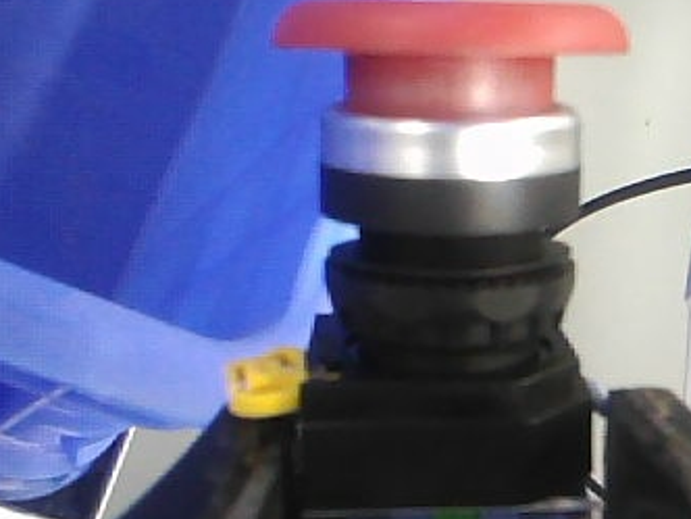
Find the distance between pixel (215,165) and the camera.
=> 0.306 m
Find the distance between pixel (631,457) and the camera.
=> 0.105 m
Find the distance between pixel (463,403) and the camera.
=> 0.104 m
Find the distance between pixel (80,86) and the camera.
=> 0.352 m
Find the distance between pixel (327,76) and the camera.
=> 0.240 m
